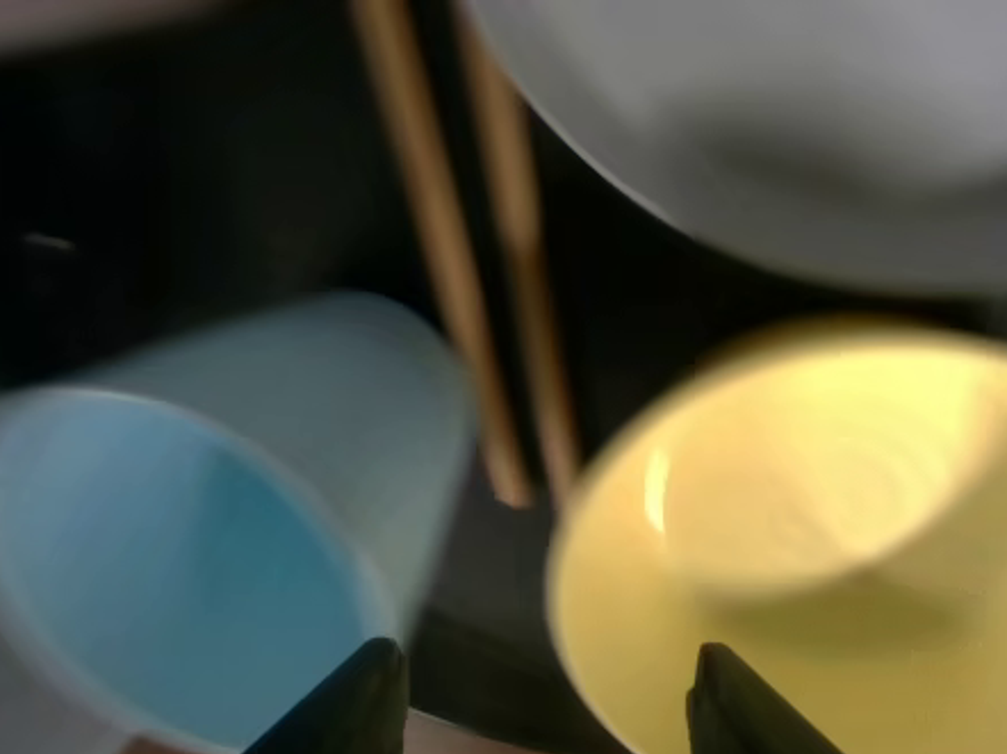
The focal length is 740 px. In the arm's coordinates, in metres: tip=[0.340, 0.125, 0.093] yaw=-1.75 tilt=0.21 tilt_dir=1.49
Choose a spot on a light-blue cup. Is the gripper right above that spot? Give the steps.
Light-blue cup: at (197, 500)
Going straight down, the gripper lands at: (598, 478)
Gap right in the image ≈ -0.089 m
Gap up in the image ≈ -0.016 m
Image right, in the arm's axes = (cos(yaw), sin(yaw)) = (cos(-1.75), sin(-1.75)) = (-0.178, -0.984)
Image up, in the arm's axes = (-sin(yaw), cos(yaw)) = (0.984, -0.178)
Move = gap right × image right + gap up × image up = -0.089 × (-0.178, -0.984) + (-0.016) × (0.984, -0.178) = (0.000, 0.090) m
Goal = tip + move = (0.340, 0.125) + (0.000, 0.090) = (0.340, 0.215) m
Length of the move = √(0.000² + 0.090²) = 0.090 m
Lined up (within 0.02 m)? 0.090 ≥ 0.02, so no
